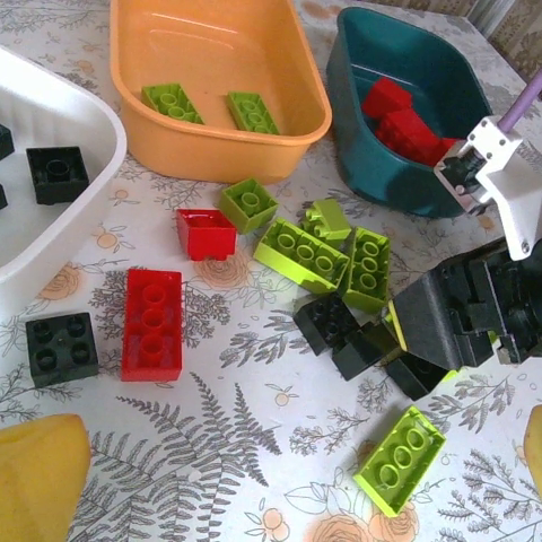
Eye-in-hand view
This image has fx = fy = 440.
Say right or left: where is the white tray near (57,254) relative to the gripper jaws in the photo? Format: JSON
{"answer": "left"}

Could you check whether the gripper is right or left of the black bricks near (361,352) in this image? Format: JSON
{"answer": "left"}

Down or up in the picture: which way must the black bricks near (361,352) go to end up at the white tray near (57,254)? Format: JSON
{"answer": "up"}

